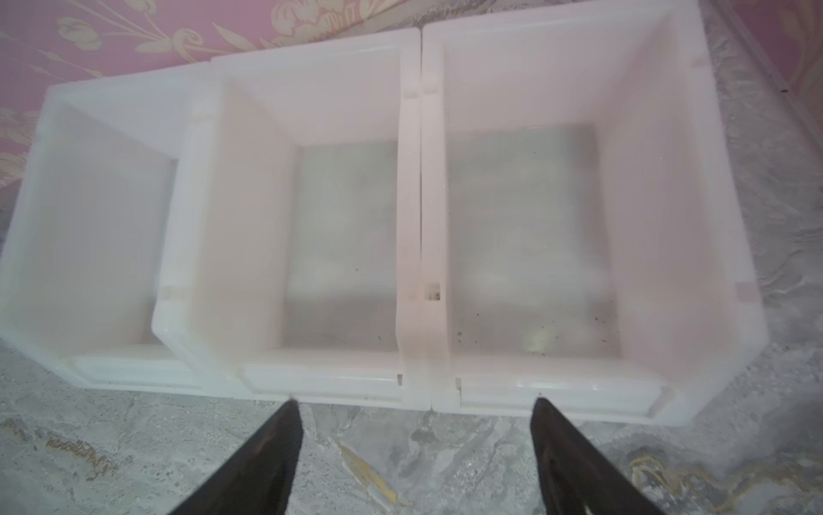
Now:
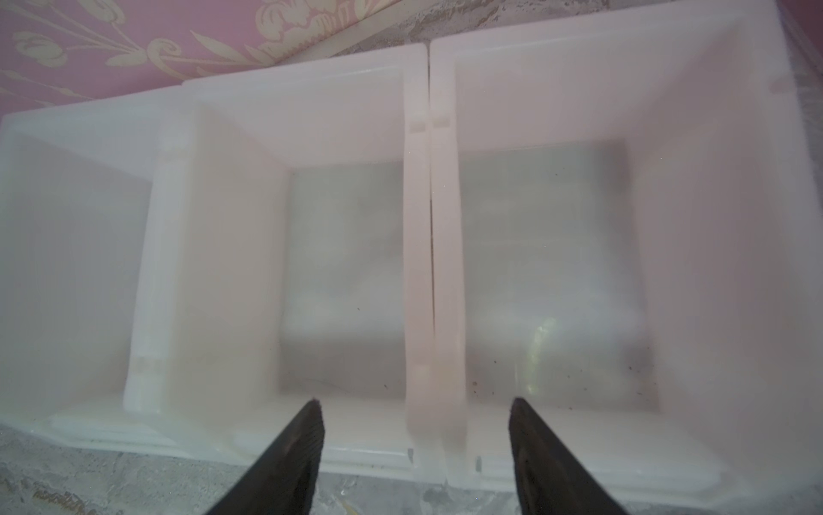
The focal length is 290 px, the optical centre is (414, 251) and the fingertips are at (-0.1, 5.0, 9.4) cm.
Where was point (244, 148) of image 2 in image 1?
[260, 120]
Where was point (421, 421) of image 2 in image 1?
[409, 344]
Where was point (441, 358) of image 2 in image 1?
[426, 292]
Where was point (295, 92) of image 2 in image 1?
[308, 68]
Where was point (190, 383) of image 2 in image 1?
[209, 313]
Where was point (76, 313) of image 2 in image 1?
[101, 267]
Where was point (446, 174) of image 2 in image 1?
[434, 132]
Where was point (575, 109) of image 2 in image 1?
[549, 91]
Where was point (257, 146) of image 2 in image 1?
[271, 121]
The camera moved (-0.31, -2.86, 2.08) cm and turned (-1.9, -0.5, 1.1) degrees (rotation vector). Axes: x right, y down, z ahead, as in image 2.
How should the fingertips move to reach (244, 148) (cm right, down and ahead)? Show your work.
Same point in image 1: (260, 120)
Lens distortion: small, but non-square pixels can throw off triangulation
Depth ≈ 16.5 cm
Right of the camera ≈ -9.7 cm
Down from the camera ≈ -5.5 cm
From the fingertips = (right, down, depth) - fingertips = (-9.7, -5.5, 16.5) - (-0.1, 5.0, 9.4) = (-9.6, -10.5, 7.1) cm
Between the fingers? no
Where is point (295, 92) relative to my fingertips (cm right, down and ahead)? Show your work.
Same point in image 1: (308, 68)
Lens distortion: small, but non-square pixels can throw off triangulation
Depth ≈ 13.5 cm
Right of the camera ≈ -5.6 cm
Down from the camera ≈ -6.9 cm
From the fingertips = (right, down, depth) - fingertips = (-5.6, -6.9, 13.5) - (-0.1, 5.0, 9.4) = (-5.5, -11.9, 4.1) cm
Between the fingers? no
